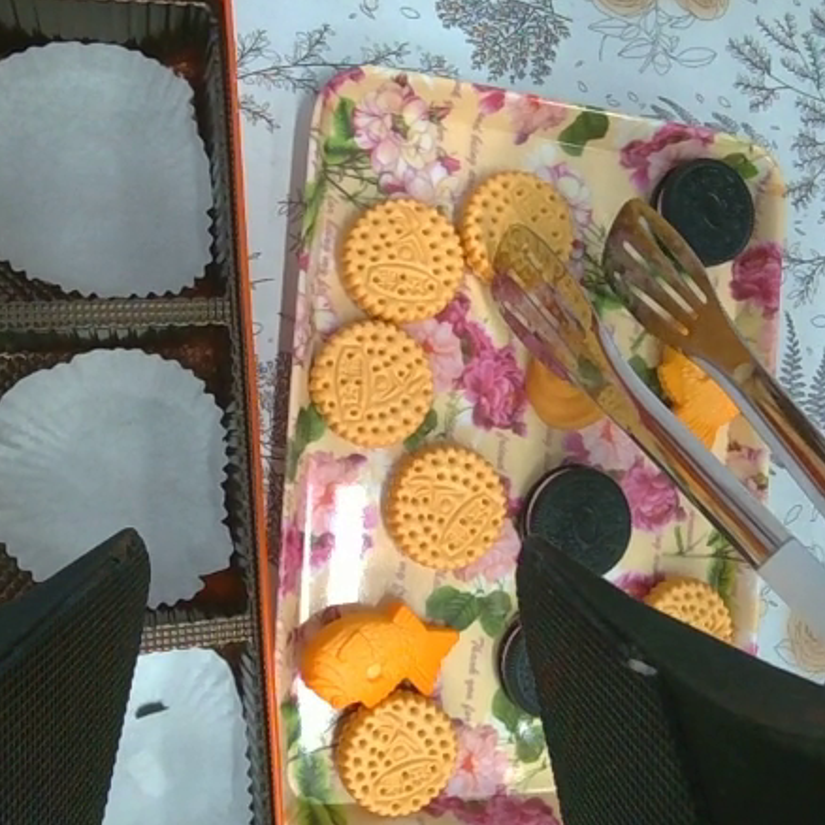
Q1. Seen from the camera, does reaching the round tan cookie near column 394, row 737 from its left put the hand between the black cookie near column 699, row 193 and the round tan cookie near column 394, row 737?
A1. no

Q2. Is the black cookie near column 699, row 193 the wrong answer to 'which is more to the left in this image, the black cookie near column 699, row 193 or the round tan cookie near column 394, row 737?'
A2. yes

